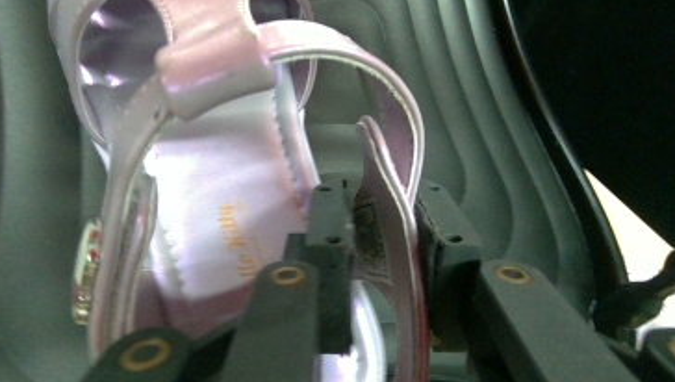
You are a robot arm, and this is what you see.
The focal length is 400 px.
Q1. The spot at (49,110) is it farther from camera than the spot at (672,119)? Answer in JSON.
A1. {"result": false}

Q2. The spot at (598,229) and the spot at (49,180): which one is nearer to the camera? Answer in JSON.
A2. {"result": "spot at (49,180)"}

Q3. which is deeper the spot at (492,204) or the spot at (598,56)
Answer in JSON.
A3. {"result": "spot at (598,56)"}

